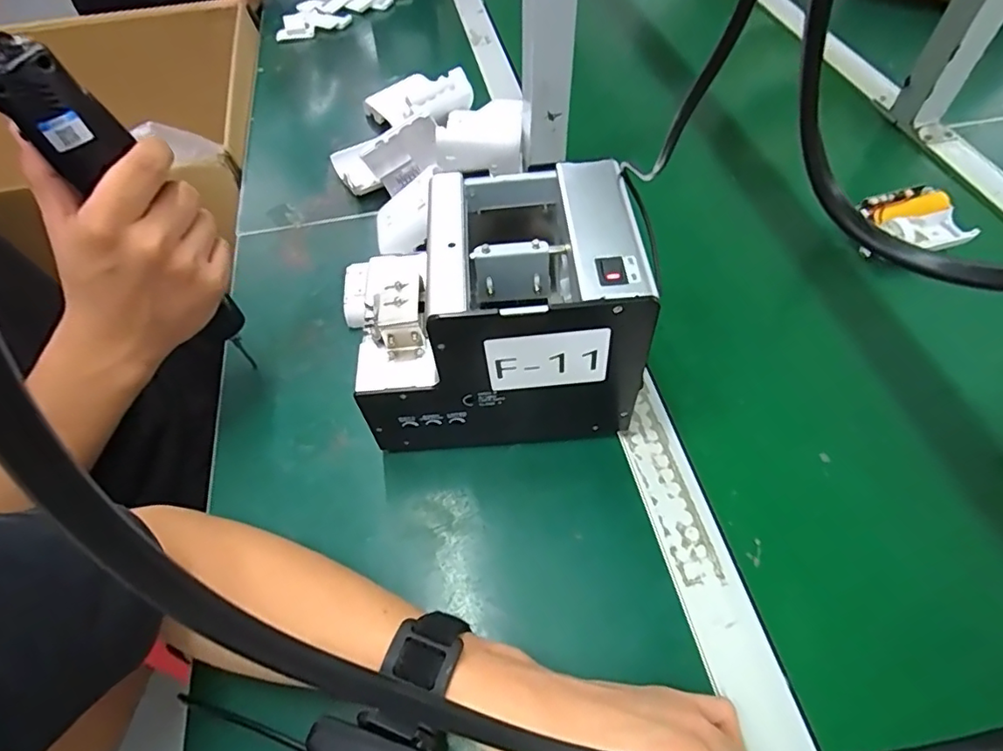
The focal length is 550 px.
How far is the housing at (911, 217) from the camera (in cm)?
51.1
